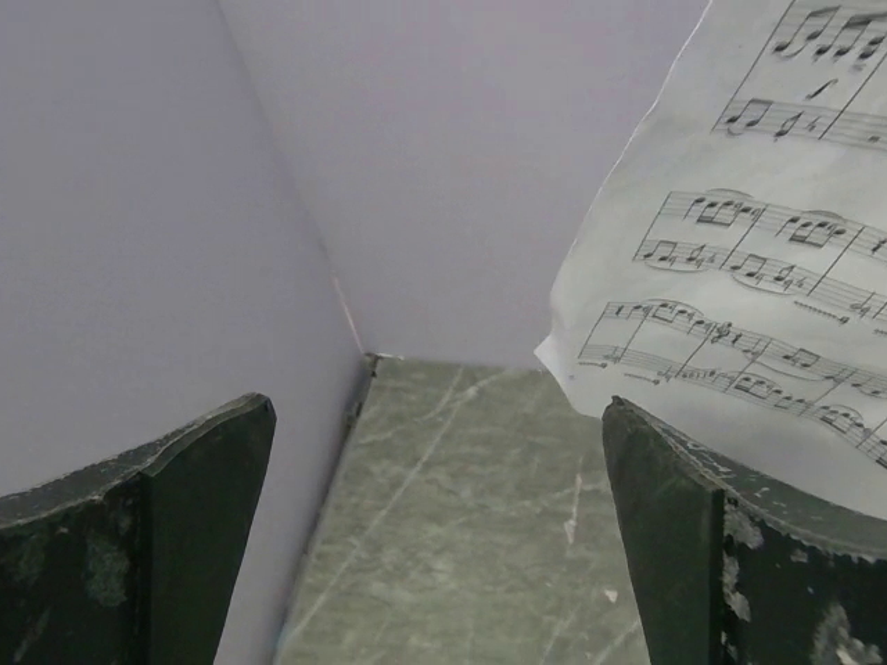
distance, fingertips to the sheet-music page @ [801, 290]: 10 centimeters
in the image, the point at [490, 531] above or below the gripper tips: below
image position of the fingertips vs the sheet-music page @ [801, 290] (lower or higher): lower
